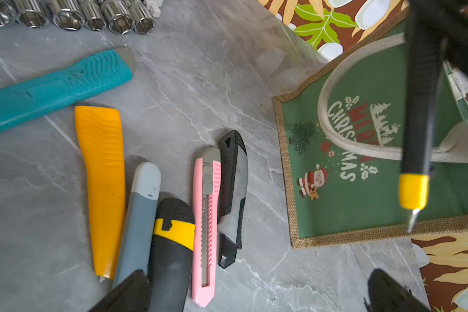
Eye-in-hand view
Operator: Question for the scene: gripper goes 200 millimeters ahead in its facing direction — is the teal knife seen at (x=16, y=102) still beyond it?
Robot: No
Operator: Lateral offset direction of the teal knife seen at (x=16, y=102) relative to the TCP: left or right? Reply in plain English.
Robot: With respect to the fingers, the teal knife seen at (x=16, y=102) is located on the left.
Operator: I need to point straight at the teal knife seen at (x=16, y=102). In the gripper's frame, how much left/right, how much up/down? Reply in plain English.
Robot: To line the gripper up with the teal knife seen at (x=16, y=102) in its own frame, it should move 184 millimeters to the left and 46 millimeters up.
